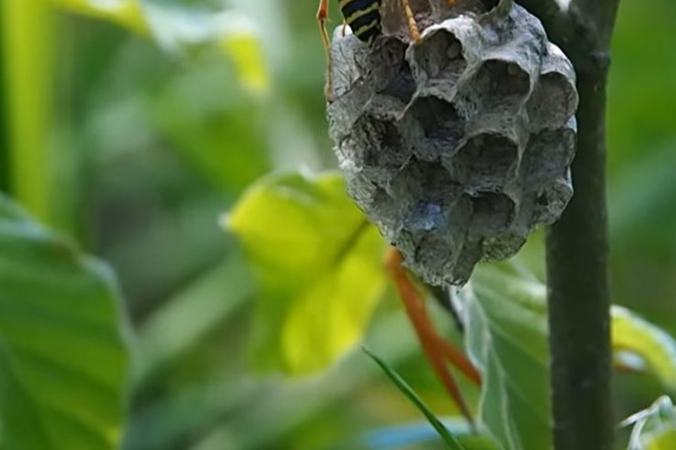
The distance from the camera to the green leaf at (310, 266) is 23 cm.
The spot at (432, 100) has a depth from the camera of 18 cm.
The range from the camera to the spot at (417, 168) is 18 cm.
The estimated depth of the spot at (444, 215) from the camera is 17 cm.
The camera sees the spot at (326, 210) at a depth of 22 cm.
